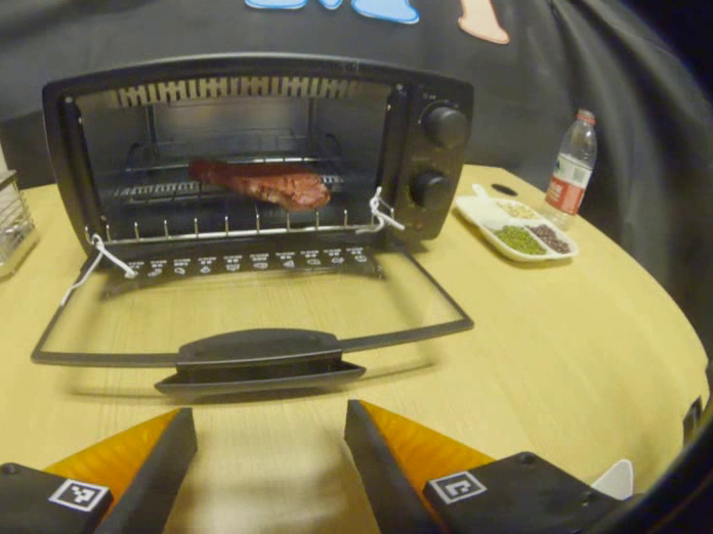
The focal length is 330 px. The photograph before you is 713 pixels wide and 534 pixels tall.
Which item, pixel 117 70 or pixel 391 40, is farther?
pixel 391 40

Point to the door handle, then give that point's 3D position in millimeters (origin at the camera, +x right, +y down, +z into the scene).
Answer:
[260, 361], at (-48, 57, 160)

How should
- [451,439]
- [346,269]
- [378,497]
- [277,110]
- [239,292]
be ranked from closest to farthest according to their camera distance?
[378,497] < [451,439] < [239,292] < [346,269] < [277,110]

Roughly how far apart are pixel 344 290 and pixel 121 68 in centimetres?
27.0

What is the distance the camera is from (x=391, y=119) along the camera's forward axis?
25.8 centimetres

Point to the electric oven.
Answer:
(260, 156)

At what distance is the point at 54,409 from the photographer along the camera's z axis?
0.412 feet

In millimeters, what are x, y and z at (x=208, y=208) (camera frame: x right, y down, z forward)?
(-155, -73, 317)

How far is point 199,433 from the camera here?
0.503 feet

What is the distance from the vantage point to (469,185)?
58.5 cm

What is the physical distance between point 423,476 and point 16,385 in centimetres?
26.8

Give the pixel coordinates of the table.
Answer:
(556, 350)

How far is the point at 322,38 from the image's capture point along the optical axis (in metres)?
0.470

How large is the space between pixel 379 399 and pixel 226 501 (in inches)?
4.72

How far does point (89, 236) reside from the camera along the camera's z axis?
0.216 m

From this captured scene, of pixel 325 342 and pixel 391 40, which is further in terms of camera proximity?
pixel 391 40

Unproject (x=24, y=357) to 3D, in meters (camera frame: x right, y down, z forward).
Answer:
(-0.249, 0.087, 0.145)

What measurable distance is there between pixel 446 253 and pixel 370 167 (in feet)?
0.471

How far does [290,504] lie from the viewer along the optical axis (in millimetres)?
128

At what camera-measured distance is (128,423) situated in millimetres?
142
